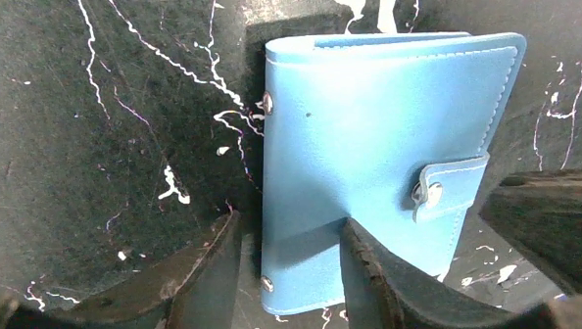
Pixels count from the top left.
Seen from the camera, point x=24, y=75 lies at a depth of 4.1 in.
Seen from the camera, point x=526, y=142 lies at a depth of 7.1 in.
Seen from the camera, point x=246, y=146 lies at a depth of 5.3 in.
